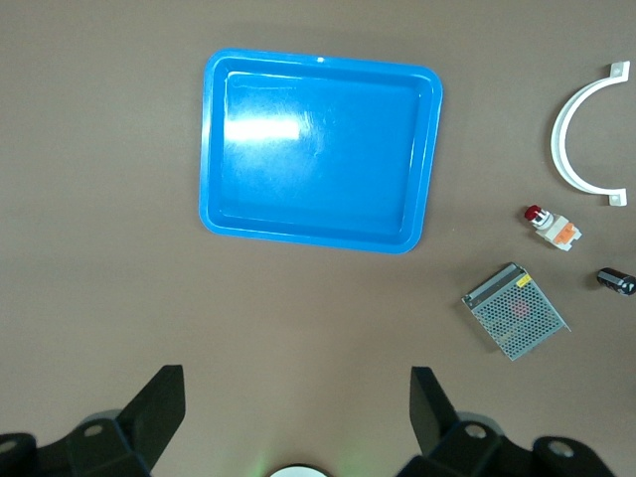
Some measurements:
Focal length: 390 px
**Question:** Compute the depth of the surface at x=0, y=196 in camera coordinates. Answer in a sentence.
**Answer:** From where the picture was taken, the surface at x=0, y=196 is about 24.1 inches away.

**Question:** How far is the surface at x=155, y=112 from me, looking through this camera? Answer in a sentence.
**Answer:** From where the picture was taken, the surface at x=155, y=112 is about 22.7 inches away.

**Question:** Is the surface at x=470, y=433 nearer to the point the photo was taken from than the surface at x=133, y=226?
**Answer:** yes

